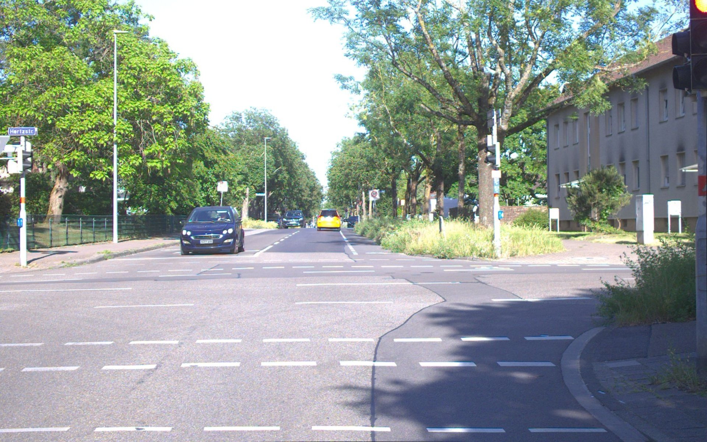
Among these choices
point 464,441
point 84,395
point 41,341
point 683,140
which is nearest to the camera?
point 464,441

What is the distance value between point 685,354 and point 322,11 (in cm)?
2843

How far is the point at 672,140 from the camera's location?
53120 mm

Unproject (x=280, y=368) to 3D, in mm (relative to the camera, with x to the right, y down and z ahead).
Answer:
(-626, 1347, 11244)

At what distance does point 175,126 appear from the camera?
174 ft

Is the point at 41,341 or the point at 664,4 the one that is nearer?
the point at 41,341

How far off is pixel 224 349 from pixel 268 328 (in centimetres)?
209

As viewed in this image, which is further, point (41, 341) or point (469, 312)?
point (469, 312)

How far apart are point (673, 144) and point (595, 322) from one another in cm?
3965

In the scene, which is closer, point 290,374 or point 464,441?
point 464,441

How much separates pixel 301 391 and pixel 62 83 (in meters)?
43.8

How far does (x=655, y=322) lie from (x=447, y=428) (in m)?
6.17

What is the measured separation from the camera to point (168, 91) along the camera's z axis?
2250 inches

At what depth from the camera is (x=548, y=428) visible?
338 inches

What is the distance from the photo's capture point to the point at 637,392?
9.83m

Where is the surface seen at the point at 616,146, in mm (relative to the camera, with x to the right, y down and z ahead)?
(12913, -3415, 61501)

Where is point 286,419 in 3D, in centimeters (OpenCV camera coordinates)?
(-44, 139, 867)

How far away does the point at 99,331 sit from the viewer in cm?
1475

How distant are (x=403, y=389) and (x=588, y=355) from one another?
2.80 meters

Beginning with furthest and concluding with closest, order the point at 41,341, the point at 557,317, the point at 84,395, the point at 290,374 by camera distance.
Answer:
the point at 557,317 → the point at 41,341 → the point at 290,374 → the point at 84,395

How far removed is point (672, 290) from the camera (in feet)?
46.5

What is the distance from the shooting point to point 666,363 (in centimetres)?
1120

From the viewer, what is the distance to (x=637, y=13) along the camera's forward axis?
41250 millimetres
